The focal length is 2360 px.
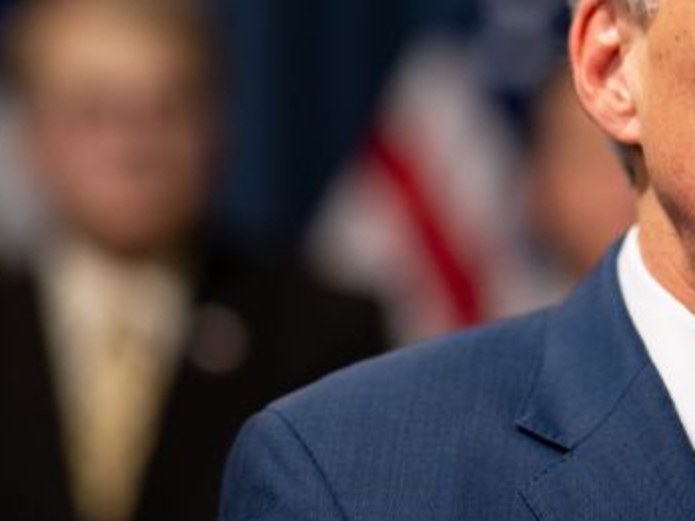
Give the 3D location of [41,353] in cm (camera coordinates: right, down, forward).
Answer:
(-53, 16, 416)

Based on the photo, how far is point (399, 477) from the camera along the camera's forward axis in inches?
90.6

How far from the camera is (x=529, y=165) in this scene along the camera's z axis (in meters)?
5.56

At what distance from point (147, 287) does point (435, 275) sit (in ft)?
4.46

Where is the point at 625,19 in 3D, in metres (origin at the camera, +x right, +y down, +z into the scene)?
(0.30, -0.26, 2.53)

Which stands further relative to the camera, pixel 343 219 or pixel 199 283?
pixel 343 219

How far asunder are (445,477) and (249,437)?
0.69 ft

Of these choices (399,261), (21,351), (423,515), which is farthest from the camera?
(399,261)

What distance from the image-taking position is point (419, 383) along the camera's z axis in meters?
2.41

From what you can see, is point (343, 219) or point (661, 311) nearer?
point (661, 311)

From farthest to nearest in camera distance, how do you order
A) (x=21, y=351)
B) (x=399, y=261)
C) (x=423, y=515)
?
(x=399, y=261)
(x=21, y=351)
(x=423, y=515)

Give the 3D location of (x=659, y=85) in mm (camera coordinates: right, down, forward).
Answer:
(325, -182, 2437)

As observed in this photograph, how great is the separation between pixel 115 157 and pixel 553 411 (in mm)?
2063

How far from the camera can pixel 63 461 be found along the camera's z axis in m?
4.05

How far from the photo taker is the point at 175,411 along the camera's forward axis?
13.5 ft

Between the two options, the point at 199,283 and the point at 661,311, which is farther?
the point at 199,283

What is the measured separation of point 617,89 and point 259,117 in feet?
10.1

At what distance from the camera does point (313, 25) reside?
5.59 m

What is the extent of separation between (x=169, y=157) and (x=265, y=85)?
129cm

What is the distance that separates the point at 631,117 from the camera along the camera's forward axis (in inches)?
99.6

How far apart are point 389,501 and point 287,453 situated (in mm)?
117

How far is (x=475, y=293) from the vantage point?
5.46 meters

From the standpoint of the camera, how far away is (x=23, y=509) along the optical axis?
3981mm
